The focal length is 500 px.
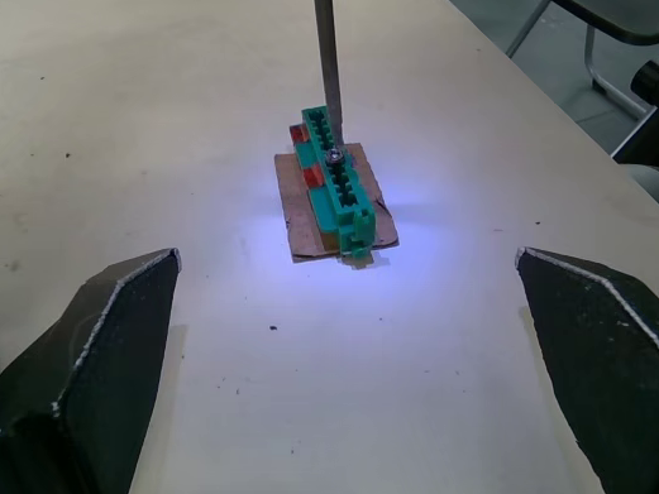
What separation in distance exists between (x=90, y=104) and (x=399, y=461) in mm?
162

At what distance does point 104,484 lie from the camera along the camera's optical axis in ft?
0.222

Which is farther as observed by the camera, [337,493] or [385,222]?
[385,222]

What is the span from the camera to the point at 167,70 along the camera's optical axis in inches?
7.60

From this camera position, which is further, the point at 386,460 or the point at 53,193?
the point at 53,193

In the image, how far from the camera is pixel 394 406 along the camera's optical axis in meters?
0.107

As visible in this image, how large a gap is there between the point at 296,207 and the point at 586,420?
8.7cm

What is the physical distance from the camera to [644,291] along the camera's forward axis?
75mm

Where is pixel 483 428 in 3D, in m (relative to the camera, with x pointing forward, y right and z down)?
(0.103, 0.031, 0.037)

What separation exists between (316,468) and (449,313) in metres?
0.047

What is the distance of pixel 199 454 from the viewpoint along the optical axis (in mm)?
100

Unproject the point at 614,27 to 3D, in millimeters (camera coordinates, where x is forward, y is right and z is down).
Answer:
(841, 481, -372)

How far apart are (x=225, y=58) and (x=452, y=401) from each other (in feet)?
0.512

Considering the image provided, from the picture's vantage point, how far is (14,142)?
167mm

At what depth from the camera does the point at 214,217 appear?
0.141 meters

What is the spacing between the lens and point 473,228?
136 millimetres

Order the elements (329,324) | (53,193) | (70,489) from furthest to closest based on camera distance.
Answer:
(53,193), (329,324), (70,489)

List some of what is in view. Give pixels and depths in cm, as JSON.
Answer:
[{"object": "green block", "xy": [339, 191], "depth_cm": 12.8}]
